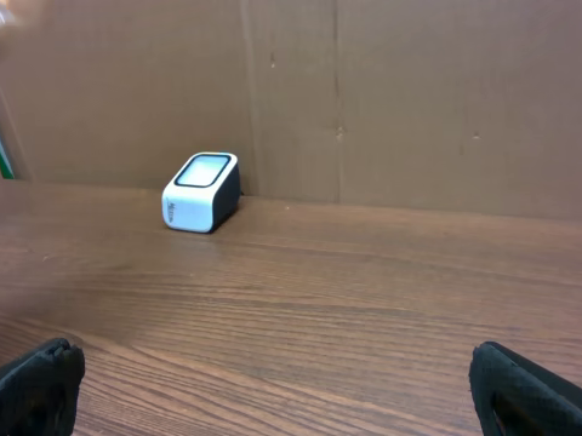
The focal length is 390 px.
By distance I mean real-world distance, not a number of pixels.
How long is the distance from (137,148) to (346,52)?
0.448 meters

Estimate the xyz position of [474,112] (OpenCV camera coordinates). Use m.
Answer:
(0.250, -0.144, 0.536)

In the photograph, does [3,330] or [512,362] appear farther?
[3,330]

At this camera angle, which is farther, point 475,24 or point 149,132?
point 149,132

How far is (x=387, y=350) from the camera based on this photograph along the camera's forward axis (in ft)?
1.153

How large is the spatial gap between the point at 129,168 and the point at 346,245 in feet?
1.675

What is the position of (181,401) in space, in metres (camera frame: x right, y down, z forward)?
(-0.088, 0.147, 0.313)

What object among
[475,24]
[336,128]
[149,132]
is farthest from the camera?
[149,132]

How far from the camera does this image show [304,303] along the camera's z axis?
42.0 cm

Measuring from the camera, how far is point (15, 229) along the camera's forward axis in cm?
64.4

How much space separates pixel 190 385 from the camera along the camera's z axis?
32.8 centimetres

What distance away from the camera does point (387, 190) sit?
624 mm

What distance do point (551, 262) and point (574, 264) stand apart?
23 mm

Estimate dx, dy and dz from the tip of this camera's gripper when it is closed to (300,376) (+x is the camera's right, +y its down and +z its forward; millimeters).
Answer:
(10, 99, 236)

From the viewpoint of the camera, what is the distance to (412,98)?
1.828 feet

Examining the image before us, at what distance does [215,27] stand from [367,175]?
13.22 inches

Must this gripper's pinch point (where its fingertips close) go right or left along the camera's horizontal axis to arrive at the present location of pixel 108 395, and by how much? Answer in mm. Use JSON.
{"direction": "left", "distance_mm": 150}

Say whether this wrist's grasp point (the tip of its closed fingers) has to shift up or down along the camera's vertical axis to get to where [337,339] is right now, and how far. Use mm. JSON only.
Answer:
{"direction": "down", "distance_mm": 79}

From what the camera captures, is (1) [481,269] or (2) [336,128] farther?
(2) [336,128]

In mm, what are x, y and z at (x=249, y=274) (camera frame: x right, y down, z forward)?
(-51, 68, 477)

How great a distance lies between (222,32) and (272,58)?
9.3cm

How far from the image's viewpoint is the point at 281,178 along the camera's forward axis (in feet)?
2.239

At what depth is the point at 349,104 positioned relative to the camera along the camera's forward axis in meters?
0.591

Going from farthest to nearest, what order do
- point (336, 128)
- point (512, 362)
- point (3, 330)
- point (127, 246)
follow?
point (336, 128) → point (127, 246) → point (3, 330) → point (512, 362)

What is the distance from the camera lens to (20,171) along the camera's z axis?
0.947 meters

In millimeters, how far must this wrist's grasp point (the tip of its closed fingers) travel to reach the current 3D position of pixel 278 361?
268

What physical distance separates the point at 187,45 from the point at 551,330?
24.84 inches
